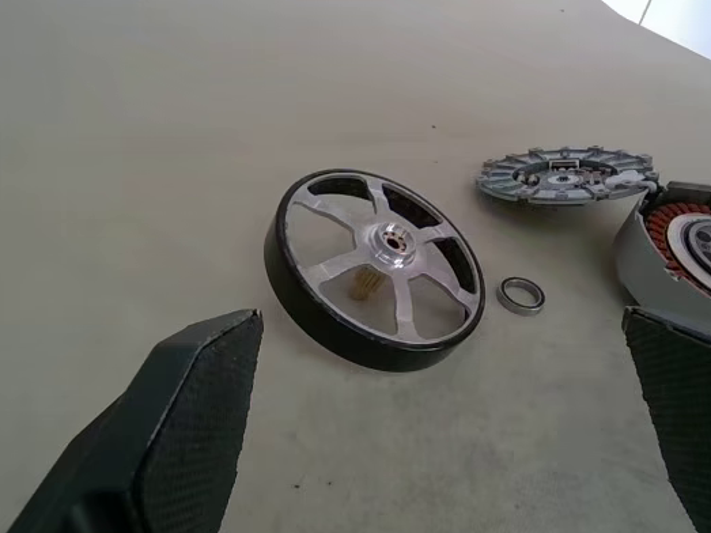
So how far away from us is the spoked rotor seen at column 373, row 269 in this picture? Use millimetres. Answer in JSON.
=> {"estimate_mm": 194}
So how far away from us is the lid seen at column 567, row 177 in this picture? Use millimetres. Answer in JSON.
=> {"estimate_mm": 282}
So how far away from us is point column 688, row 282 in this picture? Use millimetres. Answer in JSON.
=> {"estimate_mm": 222}
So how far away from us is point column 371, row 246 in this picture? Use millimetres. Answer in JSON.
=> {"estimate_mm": 198}
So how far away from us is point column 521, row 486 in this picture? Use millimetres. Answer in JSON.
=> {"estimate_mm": 165}
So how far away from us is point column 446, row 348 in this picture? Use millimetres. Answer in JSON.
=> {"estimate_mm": 187}
